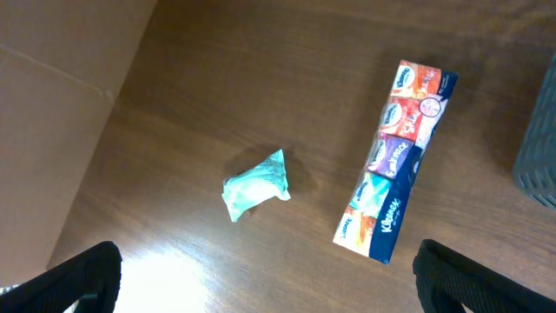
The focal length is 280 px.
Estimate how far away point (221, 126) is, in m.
0.52
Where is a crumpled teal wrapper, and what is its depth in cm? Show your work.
Pixel: (256, 184)
Edge pixels: (223, 200), (286, 173)
Size in the image = √((286 - 223)² + (200 - 173)²) = 69 px
Actual size ≈ 10.9 cm
Depth = focal length × actual size / size in the image = 280 × 10.9 / 69 = 44.2 cm
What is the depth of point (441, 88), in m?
0.36
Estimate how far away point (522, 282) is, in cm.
35.0
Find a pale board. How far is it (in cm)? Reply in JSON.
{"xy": [52, 113], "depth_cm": 50.3}
